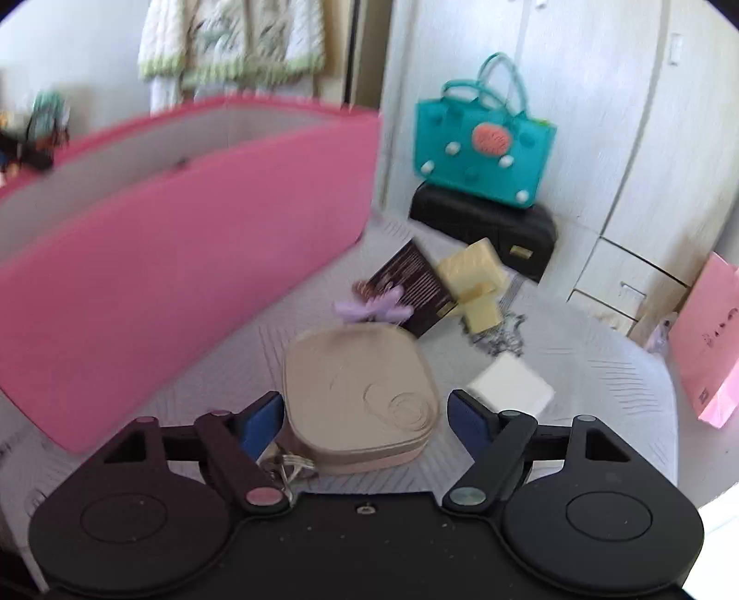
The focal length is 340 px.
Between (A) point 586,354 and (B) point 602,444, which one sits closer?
(B) point 602,444

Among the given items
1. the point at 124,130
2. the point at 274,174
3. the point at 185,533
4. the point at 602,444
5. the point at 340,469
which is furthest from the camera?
the point at 124,130

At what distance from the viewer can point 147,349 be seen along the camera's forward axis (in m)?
0.149

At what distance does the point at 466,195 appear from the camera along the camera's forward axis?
2.423 feet

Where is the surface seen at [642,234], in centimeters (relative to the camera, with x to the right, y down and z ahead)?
(75.3, -23.4, 68.7)

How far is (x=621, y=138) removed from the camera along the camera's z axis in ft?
1.915

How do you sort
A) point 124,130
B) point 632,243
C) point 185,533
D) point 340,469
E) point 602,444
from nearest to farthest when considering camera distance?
point 185,533 → point 602,444 → point 340,469 → point 124,130 → point 632,243

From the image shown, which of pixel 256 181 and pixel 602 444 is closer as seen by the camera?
pixel 602 444

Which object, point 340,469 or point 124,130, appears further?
point 124,130

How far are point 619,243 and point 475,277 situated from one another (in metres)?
0.847

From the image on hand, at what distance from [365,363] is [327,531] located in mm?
121

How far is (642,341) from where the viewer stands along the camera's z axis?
2.523 feet

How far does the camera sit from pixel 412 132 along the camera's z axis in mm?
869

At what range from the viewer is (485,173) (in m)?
0.683

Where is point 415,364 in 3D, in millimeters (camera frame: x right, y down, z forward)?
(25, 22, 171)

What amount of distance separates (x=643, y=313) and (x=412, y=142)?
87.3 centimetres

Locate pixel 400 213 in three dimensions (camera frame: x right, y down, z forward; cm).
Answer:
(11.2, -33.8, 105.2)

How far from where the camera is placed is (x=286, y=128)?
27.9 centimetres

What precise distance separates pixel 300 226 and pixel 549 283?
0.939m

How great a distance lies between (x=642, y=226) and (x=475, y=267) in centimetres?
85.1

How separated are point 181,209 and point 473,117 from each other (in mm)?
687

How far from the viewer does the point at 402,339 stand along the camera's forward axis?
18.3 centimetres

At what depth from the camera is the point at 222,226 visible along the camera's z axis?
0.511ft
